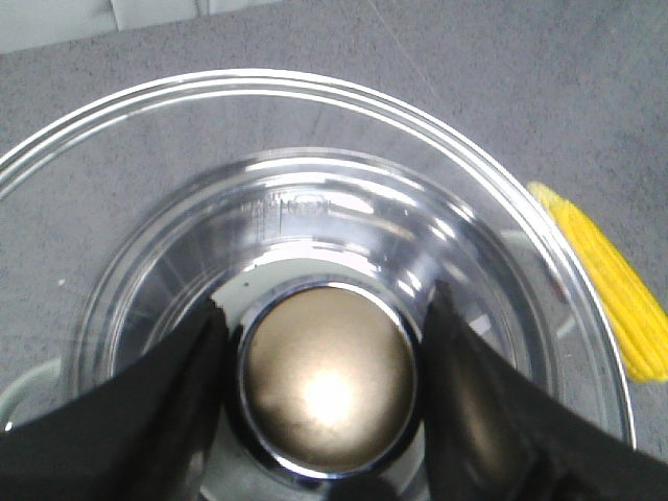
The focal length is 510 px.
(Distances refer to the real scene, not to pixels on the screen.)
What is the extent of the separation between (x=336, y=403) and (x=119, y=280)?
0.359 ft

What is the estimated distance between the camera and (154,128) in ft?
1.544

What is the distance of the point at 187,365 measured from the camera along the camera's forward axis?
8.9 centimetres

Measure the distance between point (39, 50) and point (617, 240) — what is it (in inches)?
22.62

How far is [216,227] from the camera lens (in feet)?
0.610

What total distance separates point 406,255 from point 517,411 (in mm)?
113

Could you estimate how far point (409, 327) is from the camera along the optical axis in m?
0.112

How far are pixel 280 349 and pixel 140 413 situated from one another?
0.036m

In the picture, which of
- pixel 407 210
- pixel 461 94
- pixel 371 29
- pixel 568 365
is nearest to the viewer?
pixel 568 365

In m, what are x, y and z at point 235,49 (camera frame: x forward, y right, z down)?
(0.534, -0.103, -0.185)

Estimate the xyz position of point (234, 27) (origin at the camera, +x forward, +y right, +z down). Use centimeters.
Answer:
(55.0, -10.8, -21.4)

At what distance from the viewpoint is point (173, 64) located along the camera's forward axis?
0.513m

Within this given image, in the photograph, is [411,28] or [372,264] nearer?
[372,264]

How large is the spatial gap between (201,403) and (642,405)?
1.322ft

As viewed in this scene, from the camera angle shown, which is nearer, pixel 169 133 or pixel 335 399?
pixel 335 399

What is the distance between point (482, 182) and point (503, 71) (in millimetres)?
431

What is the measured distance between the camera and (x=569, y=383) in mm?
165

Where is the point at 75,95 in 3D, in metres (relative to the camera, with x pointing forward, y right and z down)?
(0.480, -0.241, -0.123)

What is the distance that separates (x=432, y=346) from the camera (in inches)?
4.40

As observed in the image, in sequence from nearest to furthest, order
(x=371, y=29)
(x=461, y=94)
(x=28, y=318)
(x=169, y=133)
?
(x=28, y=318) < (x=169, y=133) < (x=461, y=94) < (x=371, y=29)

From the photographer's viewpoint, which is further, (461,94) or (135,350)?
(461,94)

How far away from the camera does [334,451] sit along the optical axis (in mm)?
97

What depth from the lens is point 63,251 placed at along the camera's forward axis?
15.84 inches
